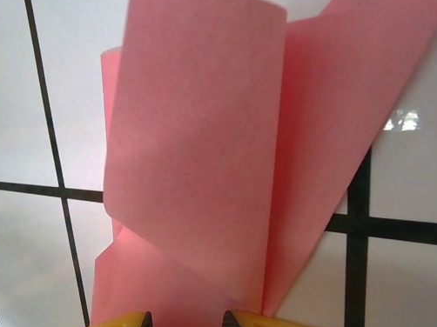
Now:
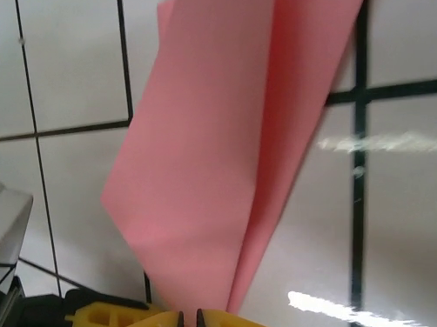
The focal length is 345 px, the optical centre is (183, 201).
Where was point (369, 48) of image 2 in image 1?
[375, 163]
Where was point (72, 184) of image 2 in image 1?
[6, 245]
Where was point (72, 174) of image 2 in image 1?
[4, 234]
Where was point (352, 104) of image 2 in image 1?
[350, 233]
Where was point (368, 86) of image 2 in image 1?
[370, 215]
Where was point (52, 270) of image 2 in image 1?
out of view
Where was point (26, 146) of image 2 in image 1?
out of view
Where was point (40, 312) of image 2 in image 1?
out of view
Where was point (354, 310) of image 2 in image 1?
out of view
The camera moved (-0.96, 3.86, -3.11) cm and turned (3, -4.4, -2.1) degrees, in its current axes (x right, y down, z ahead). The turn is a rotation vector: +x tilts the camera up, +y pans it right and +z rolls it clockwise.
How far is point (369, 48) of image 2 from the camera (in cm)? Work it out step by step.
Same point in image 1: (375, 163)
Lens distortion: small
With the camera's turn undone = (375, 163) rotated by (-3, 4.4, 2.1) degrees = (411, 188)
Parallax in y = 188 - 48 = 140 px
Pixels from centre = 188 - 201 = -13 px
Depth = (focal length · move down - pixels from centre · move ahead) / parallax = (345 · 3.86 - (-13) · (-3.11)) / 140 = (1331.7 - 40.43) / 140 = 1291.27 / 140 = 9.2 cm
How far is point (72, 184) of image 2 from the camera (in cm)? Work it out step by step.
Same point in image 1: (6, 245)
Lens distortion: small
With the camera's turn undone = (6, 245) rotated by (-3, 4.4, 2.1) degrees = (35, 256)
Parallax in y = 256 - 184 = 72 px
Pixels from centre = 256 - 201 = 55 px
Depth = (focal length · move down - pixels from centre · move ahead) / parallax = (345 · 3.86 - 55 · (-3.11)) / 72 = (1331.7 - (-171.05)) / 72 = 1502.75 / 72 = 20.9 cm
